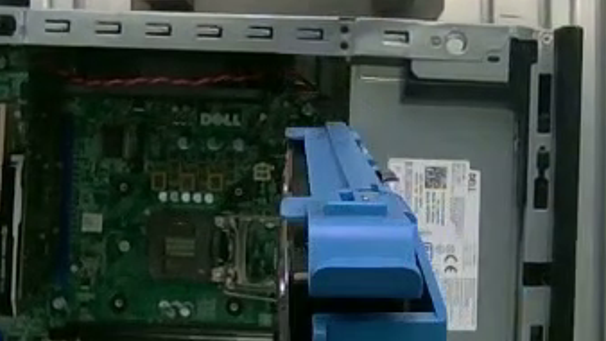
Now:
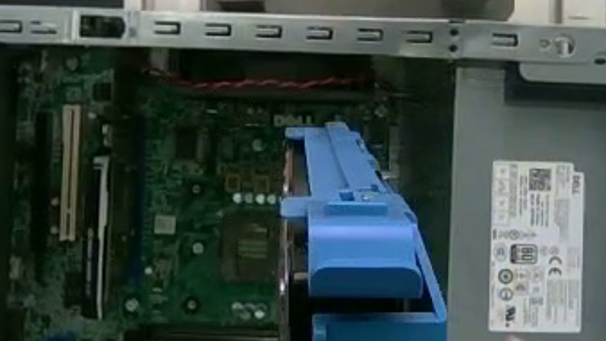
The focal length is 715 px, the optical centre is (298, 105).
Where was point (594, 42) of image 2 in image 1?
[487, 39]
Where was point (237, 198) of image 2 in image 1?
[163, 196]
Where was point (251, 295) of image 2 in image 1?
[178, 293]
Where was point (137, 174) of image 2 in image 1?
[62, 172]
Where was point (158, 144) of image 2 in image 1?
[86, 142]
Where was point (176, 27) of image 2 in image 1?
[66, 25]
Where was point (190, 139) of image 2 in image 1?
[118, 137]
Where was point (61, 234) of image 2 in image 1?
out of view
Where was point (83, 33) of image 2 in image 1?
out of view
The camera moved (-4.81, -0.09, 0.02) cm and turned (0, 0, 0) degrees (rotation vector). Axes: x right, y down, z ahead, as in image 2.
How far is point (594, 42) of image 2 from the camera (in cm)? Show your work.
Match in image 1: (487, 39)
Lens distortion: small
Without the rotation = (487, 39) rotated by (0, 0, 0) degrees = (487, 39)
Disparity in x = 487 - 594 = -107 px
Pixels from centre = 487 - 298 = 189 px
Depth = (focal length * move right - pixels from centre * move ahead) / disparity = (715 * (-4.81) - 189 * 0.02) / (-107) = (-3439.15 - 3.78) / (-107) = -3442.93 / (-107) = 32.2 cm
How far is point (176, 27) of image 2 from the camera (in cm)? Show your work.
Match in image 1: (66, 25)
Lens distortion: small
Without the rotation = (66, 25) rotated by (0, 0, 0) degrees = (66, 25)
Disparity in x = 66 - 176 = -110 px
Pixels from centre = 66 - 298 = -232 px
Depth = (focal length * move right - pixels from centre * move ahead) / disparity = (715 * (-4.81) - (-232) * 0.02) / (-110) = (-3439.15 - (-4.64)) / (-110) = -3434.51 / (-110) = 31.2 cm
